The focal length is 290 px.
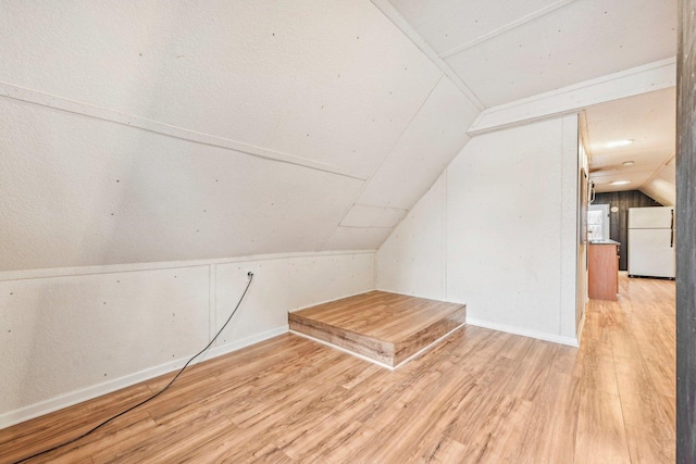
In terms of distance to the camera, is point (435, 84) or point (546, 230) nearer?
point (435, 84)

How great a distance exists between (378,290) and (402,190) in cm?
154

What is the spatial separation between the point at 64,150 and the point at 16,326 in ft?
3.48

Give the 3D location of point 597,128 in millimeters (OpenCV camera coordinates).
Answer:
(2451, -1015, 2834)

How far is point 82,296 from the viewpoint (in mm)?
1772

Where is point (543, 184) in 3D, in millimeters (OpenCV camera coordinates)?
(1847, -453, 2730)

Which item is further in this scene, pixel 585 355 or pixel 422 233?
pixel 422 233

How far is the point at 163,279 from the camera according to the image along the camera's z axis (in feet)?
6.91

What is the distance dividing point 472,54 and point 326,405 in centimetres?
250

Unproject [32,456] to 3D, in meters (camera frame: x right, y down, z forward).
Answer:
(-1.46, 1.04, 1.33)

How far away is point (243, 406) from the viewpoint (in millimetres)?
1698

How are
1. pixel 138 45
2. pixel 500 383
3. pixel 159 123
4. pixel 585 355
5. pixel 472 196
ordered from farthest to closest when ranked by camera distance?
1. pixel 472 196
2. pixel 585 355
3. pixel 500 383
4. pixel 159 123
5. pixel 138 45

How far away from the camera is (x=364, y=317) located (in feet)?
9.23

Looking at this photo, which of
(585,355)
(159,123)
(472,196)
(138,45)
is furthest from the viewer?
(472,196)

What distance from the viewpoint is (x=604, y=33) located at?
1812 millimetres

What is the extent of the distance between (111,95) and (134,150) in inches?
11.3

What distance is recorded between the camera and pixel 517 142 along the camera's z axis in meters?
2.87

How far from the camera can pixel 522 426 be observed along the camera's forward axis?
1.53 m

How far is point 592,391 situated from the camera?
6.08 feet

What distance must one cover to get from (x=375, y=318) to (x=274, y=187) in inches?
61.3

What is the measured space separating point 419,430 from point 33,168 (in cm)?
222

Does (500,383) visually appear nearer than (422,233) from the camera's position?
Yes

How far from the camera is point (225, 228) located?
2211 mm
